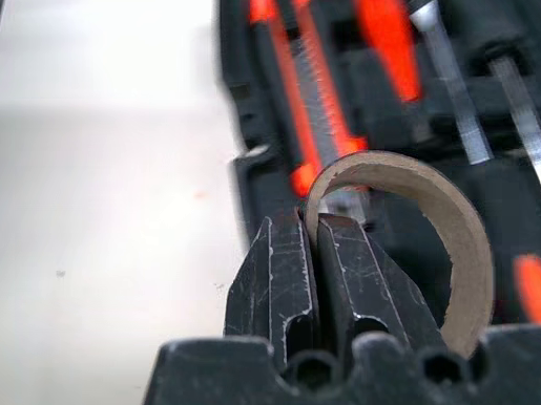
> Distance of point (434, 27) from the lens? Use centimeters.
about 19.2 centimeters
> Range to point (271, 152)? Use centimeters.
about 16.7 centimeters
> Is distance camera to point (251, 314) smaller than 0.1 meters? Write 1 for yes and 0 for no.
1
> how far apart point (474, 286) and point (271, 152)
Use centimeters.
about 9.5 centimeters
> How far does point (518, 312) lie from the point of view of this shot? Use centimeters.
about 13.7 centimeters
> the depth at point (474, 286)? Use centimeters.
about 9.5 centimeters
